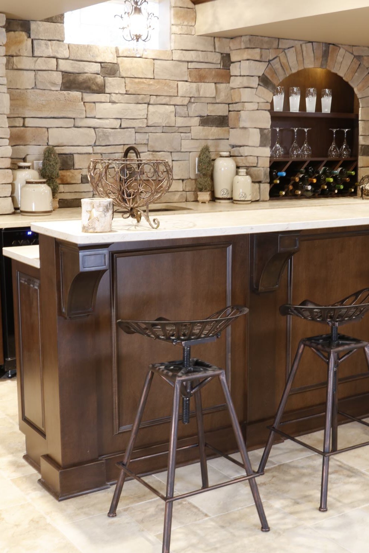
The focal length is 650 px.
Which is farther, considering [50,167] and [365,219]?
[50,167]

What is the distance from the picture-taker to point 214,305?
302 cm

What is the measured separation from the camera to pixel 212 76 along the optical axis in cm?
578

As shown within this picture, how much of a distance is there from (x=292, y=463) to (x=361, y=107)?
13.9 feet

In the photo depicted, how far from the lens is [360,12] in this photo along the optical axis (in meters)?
4.62

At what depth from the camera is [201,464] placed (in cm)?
278

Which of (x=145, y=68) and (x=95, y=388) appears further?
(x=145, y=68)

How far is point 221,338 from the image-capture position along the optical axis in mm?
3072

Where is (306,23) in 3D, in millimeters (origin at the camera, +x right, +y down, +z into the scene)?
(944, -1965, 5051)

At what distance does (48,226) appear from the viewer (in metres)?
2.57

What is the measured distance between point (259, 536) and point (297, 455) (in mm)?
769

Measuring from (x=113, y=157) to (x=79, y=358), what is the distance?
304 centimetres

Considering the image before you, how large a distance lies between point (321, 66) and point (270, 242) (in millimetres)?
3558

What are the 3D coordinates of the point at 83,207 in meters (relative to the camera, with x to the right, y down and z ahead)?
(-0.38, -0.26, 2.44)

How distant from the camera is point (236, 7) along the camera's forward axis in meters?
5.18

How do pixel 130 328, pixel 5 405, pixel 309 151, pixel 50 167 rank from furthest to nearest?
1. pixel 309 151
2. pixel 50 167
3. pixel 5 405
4. pixel 130 328

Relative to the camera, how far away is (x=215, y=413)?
10.3 ft

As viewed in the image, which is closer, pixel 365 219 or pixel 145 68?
pixel 365 219

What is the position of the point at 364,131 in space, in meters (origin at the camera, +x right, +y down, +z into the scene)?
(1.75, -1.41, 6.32)

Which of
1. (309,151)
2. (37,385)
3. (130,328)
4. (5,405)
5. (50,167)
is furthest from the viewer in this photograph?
(309,151)

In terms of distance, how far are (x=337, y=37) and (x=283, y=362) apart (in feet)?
11.6

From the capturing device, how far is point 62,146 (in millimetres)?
5156

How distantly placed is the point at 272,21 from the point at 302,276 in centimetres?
257
